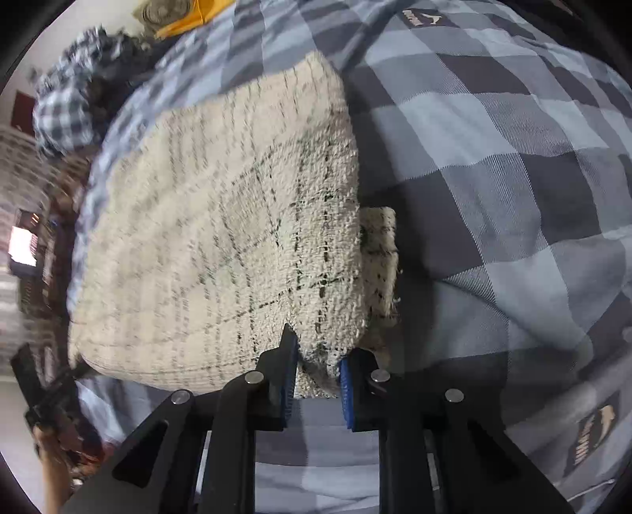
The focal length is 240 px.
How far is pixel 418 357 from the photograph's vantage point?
0.134 meters

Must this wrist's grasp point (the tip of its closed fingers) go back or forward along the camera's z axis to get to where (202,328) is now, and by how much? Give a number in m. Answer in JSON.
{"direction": "forward", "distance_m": 0.039}

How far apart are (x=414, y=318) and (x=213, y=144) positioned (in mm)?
224

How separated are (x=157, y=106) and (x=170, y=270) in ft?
1.513

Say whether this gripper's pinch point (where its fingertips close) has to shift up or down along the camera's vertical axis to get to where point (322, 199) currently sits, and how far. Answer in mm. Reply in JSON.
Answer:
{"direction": "up", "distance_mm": 70}

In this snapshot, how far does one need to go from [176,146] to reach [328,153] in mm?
200

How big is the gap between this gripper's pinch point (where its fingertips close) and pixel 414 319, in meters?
0.060

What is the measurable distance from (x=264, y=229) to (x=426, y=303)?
11.1 cm

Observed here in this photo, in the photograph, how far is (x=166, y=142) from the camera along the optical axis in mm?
220

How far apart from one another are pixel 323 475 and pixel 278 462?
0.040 metres

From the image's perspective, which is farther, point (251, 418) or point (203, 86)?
point (203, 86)

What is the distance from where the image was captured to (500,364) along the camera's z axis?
0.371ft

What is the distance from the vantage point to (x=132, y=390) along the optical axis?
0.778 feet

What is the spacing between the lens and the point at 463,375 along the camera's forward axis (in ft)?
0.398

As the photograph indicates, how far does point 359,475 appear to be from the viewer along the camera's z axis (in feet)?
0.429

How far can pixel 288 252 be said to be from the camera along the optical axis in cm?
11.9

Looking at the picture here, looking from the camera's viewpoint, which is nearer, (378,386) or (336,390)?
(378,386)

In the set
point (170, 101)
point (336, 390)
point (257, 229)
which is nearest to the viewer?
point (336, 390)

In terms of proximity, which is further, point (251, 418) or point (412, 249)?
point (412, 249)

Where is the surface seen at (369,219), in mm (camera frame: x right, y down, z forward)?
(28, -26, 125)

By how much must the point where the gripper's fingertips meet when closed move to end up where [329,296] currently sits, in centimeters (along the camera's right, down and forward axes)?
(0.5, -2.5, -2.5)

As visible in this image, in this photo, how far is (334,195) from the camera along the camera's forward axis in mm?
114

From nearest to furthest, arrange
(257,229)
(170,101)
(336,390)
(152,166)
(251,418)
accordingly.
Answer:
(251,418), (336,390), (257,229), (152,166), (170,101)

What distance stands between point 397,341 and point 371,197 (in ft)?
0.307

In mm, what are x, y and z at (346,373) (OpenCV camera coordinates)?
(11, 39, 85)

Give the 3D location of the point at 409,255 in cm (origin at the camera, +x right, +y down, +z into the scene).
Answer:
(5.7, -0.9, 14.3)

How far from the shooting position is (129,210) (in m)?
0.239
